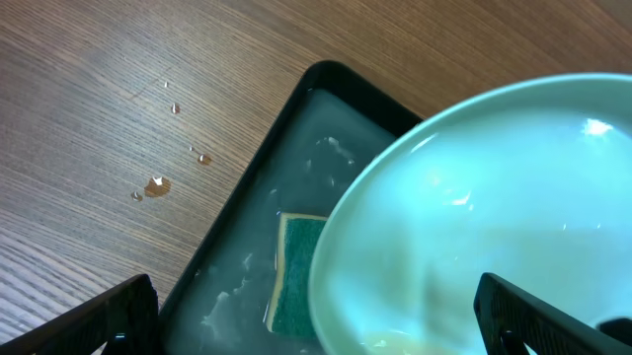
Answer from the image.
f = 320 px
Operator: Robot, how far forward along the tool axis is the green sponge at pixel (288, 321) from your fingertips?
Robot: Looks like 9.9 centimeters.
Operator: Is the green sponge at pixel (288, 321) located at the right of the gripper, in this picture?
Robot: No.
